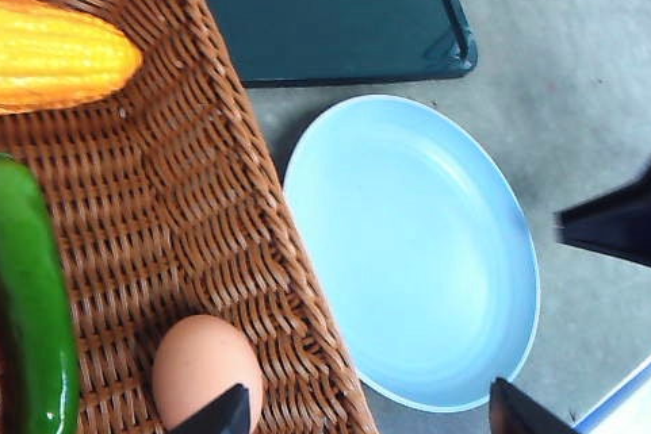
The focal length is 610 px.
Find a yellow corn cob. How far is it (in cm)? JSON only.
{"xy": [22, 49], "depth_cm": 24.0}
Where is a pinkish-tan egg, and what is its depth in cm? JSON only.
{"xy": [202, 365], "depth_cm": 25.3}
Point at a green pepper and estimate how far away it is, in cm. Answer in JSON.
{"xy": [22, 330], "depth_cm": 22.3}
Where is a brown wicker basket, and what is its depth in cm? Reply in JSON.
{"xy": [241, 196], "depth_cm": 28.1}
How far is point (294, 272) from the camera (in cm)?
27.3
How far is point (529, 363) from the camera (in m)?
0.440
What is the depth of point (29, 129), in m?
0.273
